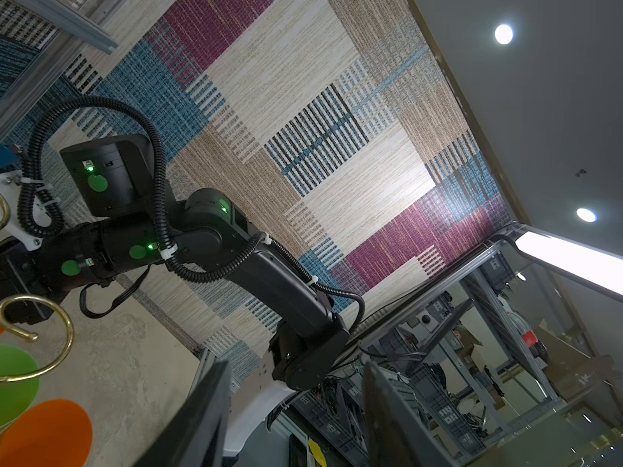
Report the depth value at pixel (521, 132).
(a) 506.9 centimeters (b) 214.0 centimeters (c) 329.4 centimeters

b

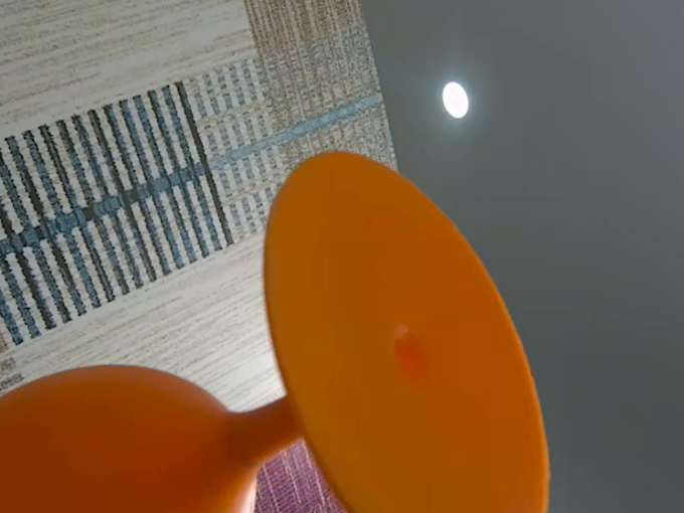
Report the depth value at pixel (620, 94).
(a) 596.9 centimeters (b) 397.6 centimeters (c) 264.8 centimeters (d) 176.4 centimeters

d

